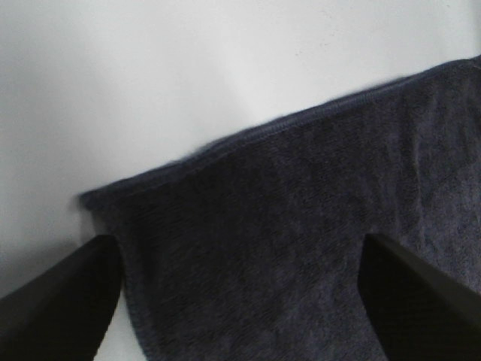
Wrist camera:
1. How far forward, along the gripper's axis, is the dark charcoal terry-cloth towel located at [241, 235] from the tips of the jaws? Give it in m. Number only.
0.033
